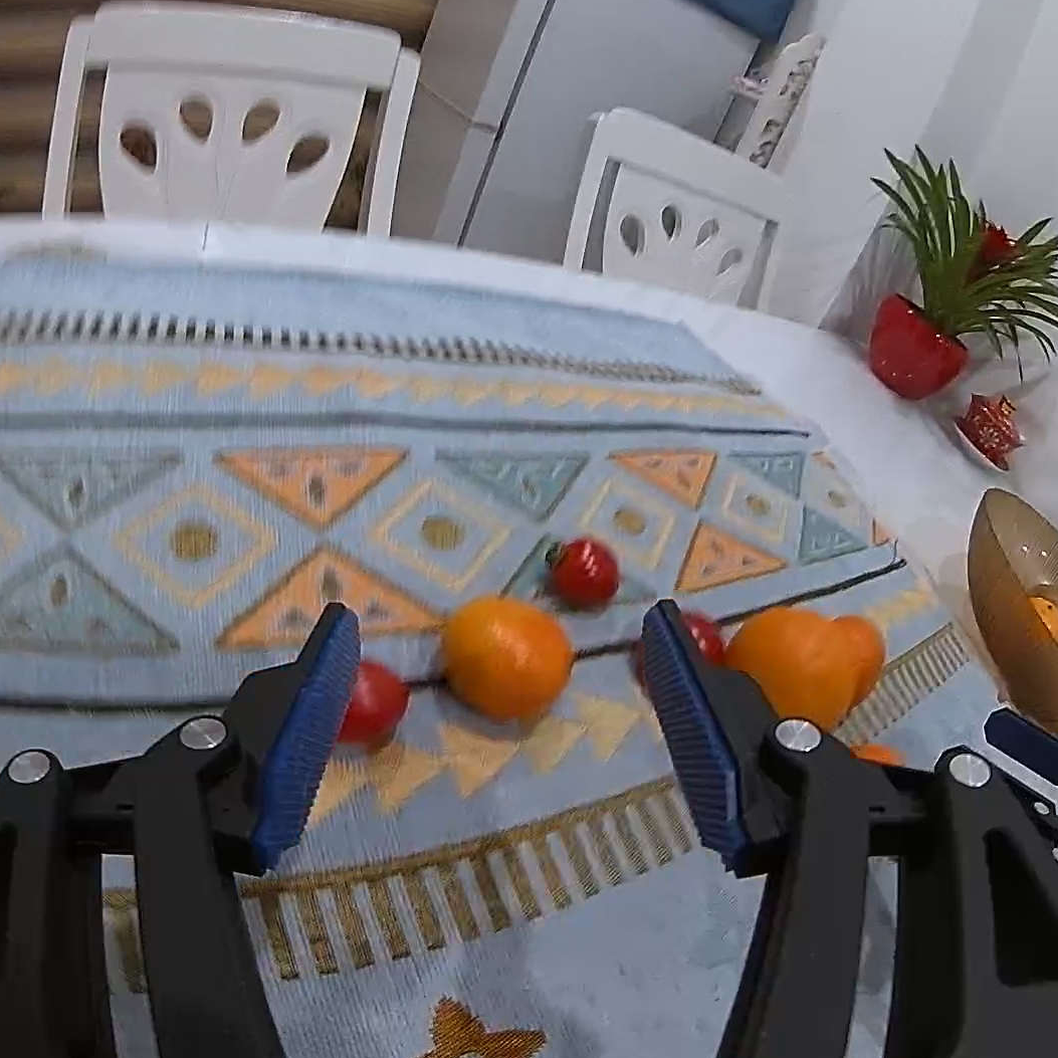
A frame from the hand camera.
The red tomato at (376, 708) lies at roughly 17 cm from the camera.
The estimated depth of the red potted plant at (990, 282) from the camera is 60 cm.
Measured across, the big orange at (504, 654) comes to 4 cm.
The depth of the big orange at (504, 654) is 19 cm.
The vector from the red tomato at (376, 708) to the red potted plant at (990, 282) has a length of 87 cm.
